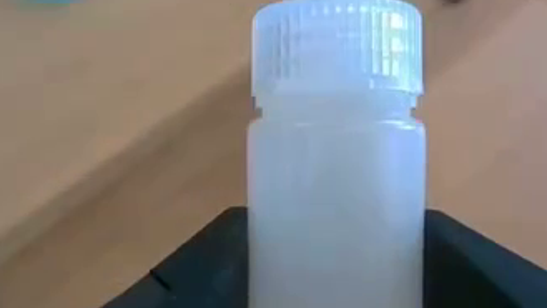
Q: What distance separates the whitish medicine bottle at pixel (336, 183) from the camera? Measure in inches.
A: 3.4 inches
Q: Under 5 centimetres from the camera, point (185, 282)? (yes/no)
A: no
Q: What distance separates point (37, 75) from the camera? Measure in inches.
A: 7.7 inches
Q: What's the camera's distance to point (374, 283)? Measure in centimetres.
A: 9.0 centimetres
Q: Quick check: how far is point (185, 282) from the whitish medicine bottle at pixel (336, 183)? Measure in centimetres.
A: 2.9 centimetres
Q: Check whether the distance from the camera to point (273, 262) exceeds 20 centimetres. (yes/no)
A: no
